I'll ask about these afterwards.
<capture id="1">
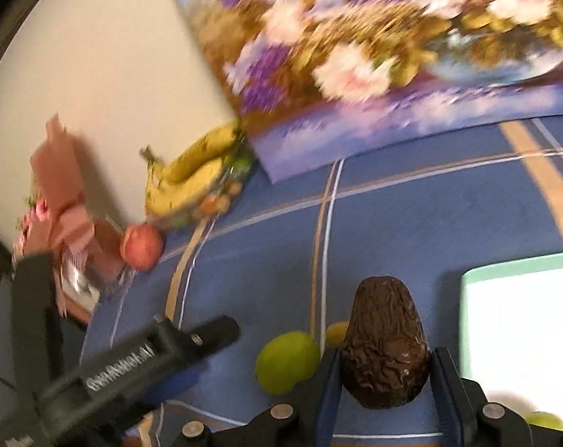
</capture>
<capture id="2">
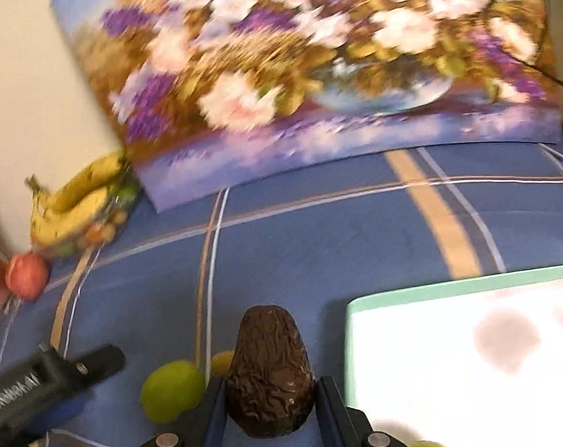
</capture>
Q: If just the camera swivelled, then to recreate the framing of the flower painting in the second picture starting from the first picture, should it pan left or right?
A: Right.
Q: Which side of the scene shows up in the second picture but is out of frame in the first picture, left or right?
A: Right.
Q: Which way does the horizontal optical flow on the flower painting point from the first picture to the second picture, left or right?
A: Left.
